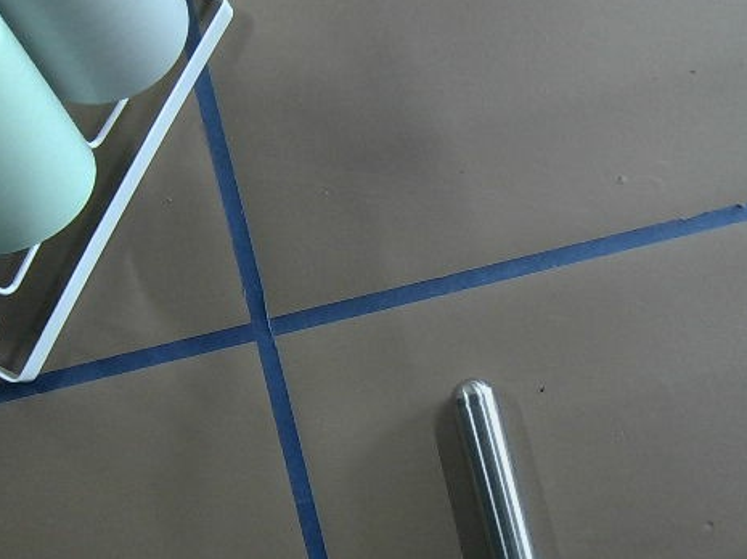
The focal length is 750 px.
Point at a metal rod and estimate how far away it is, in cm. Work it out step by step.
Position in the image: (482, 432)
Opposite edges: (495, 558), (532, 549)
Size in the image = sqrt((532 - 495)^2 + (558 - 549)^2) = 38 px
Actual size ≈ 2.0 cm
Distance from the camera = focal length * actual size / size in the image = 750 * 2.0 / 38 = 39.5 cm
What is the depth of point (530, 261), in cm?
40.0
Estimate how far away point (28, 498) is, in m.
0.384
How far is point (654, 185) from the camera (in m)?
0.403
